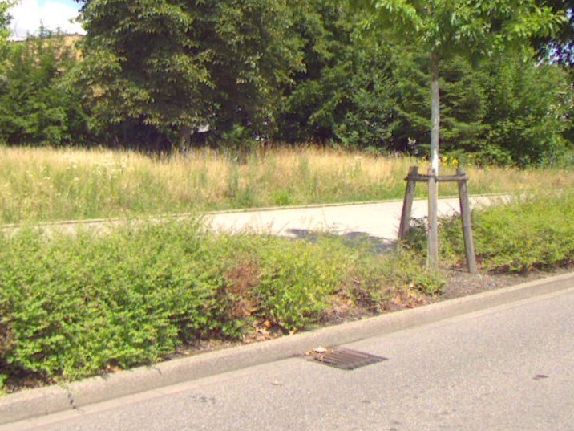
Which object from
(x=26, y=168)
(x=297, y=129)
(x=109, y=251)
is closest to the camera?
(x=109, y=251)

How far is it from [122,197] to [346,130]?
20.0 metres

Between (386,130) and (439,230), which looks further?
(386,130)

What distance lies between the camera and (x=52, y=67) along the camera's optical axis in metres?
27.5

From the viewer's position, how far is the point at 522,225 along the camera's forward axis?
10363 millimetres

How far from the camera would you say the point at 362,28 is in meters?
9.25

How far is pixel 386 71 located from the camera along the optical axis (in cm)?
3398

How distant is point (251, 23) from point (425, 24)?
11.9 metres

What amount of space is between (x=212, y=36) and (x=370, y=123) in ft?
44.9

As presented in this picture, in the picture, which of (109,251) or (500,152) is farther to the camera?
(500,152)

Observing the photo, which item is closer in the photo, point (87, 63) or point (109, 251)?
point (109, 251)

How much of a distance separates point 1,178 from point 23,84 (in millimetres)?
15068

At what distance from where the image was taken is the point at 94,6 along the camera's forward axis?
2108cm

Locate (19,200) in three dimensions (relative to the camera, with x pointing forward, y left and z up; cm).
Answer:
(1219, 424, 21)

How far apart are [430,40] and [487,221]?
2.97 meters

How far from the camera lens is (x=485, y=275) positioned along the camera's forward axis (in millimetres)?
9410

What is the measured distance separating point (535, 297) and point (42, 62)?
2259cm

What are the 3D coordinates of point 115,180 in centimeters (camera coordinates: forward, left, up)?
(1406, 310, 60)

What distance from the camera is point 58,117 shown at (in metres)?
26.5

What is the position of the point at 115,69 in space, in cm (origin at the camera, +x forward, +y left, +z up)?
(2019, 446, 366)

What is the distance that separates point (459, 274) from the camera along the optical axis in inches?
370

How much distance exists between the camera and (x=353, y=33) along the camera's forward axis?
9.30 metres

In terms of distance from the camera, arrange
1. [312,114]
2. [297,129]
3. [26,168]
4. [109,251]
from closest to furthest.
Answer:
[109,251] → [26,168] → [312,114] → [297,129]
